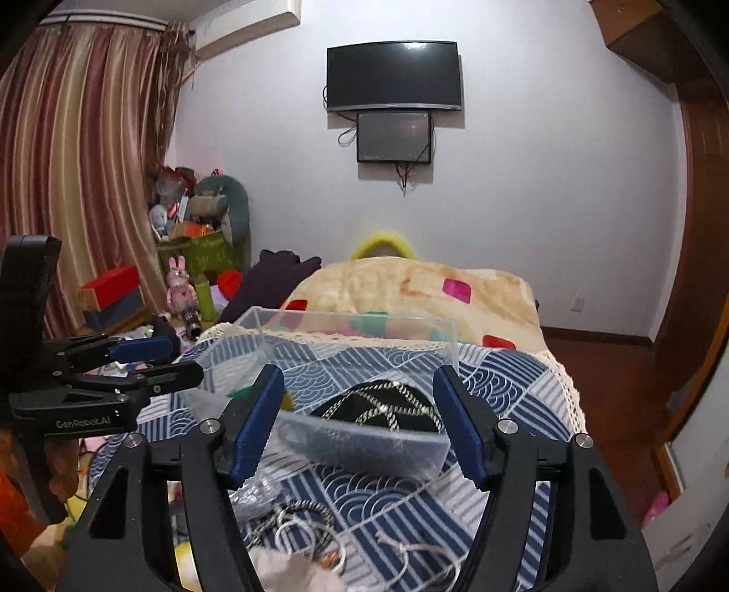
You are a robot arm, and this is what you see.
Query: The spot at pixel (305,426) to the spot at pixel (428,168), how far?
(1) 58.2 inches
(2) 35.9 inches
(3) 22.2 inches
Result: (1)
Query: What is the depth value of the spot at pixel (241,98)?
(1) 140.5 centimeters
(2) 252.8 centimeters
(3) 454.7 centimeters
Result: (1)
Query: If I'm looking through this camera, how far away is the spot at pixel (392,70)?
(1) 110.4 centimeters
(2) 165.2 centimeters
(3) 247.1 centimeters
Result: (1)
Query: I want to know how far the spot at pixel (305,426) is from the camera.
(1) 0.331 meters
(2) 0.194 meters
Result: (2)
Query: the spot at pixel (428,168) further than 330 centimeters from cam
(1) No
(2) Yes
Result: (1)
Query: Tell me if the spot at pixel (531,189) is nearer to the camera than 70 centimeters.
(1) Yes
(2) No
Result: (2)
